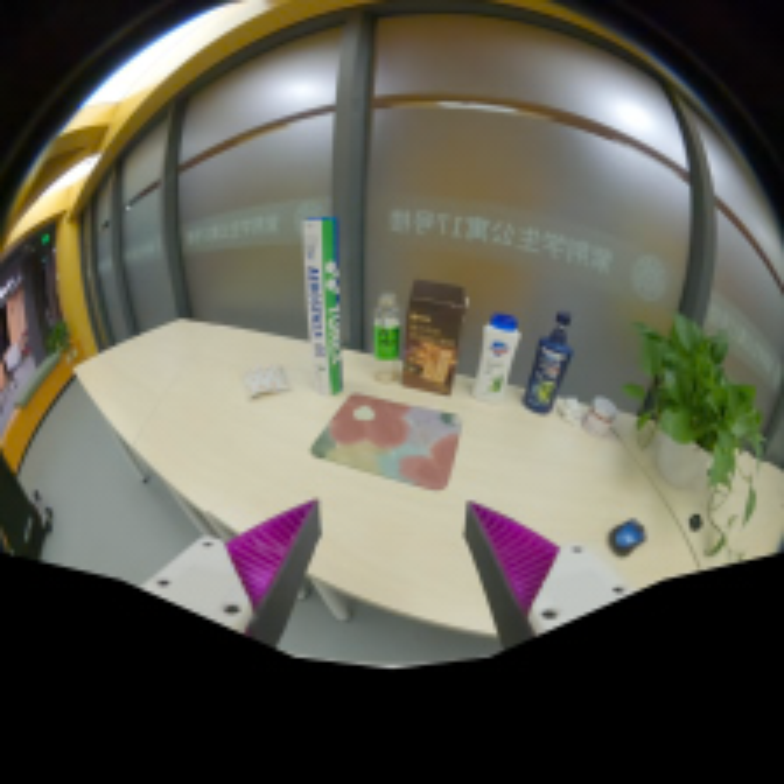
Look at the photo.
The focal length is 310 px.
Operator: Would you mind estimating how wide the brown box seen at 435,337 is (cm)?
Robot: 10.5cm
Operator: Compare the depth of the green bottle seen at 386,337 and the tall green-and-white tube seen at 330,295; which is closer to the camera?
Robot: the tall green-and-white tube
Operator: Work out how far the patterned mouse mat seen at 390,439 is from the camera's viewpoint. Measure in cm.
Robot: 58.1cm
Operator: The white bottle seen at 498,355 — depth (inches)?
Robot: 24.4in
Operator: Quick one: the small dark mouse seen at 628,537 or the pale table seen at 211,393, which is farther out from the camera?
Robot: the pale table
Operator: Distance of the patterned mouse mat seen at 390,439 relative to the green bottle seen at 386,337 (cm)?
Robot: 23.4cm
